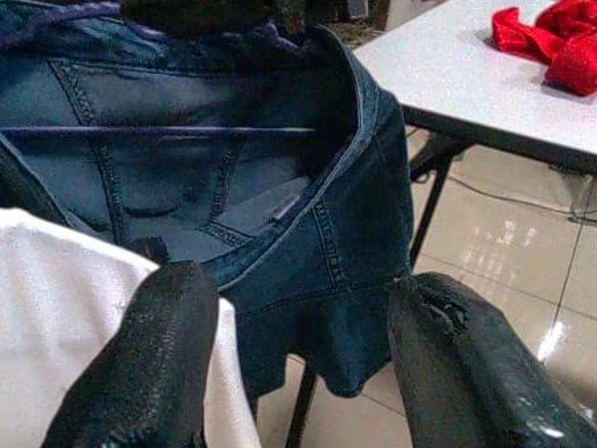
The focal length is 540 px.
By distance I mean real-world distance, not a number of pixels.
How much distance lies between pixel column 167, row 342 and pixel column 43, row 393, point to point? approx 189 mm
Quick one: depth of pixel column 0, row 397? It's about 219 mm away.
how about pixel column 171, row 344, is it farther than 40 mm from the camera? yes
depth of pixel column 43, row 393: It's roughly 223 mm from the lens.
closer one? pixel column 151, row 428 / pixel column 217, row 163 Pixel column 151, row 428 is nearer the lens.
